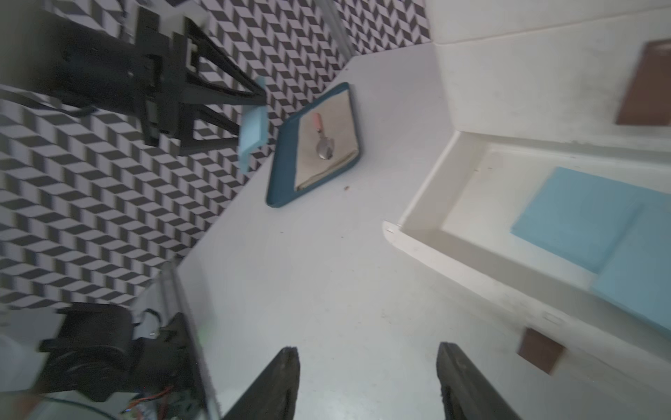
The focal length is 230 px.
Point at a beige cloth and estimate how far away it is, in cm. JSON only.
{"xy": [313, 168], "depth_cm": 43.6}
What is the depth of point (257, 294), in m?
0.353
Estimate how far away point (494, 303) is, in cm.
14.2
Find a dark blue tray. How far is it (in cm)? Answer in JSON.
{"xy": [280, 194], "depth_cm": 46.1}
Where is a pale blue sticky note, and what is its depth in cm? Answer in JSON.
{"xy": [576, 219], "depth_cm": 19.2}
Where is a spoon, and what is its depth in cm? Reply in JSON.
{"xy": [327, 145], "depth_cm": 45.0}
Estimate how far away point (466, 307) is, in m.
0.210
